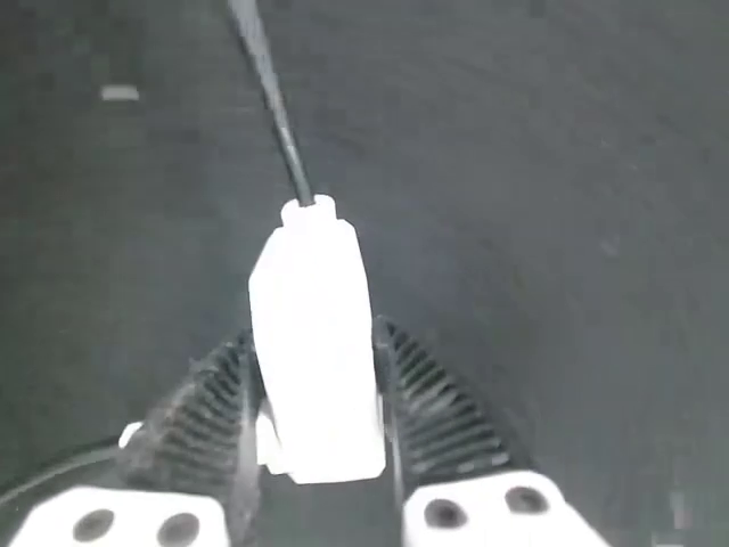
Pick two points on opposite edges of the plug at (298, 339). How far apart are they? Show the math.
Physical size: about 2.5 cm
Edge pixels: (255, 342), (371, 336)
Size in the image = sqrt((371 - 255)^2 + (342 - 336)^2) = 116 px
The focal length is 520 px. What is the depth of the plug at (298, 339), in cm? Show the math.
Depth = focal length * physical size / size in the image = 520 * 2.5 / 116 = 11.2 cm
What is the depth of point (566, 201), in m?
0.160
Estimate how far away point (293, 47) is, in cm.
13.1
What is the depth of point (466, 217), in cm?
15.5
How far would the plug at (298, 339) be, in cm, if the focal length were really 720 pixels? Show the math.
Depth = focal length * physical size / size in the image = 720 * 2.5 / 116 = 15.5 cm
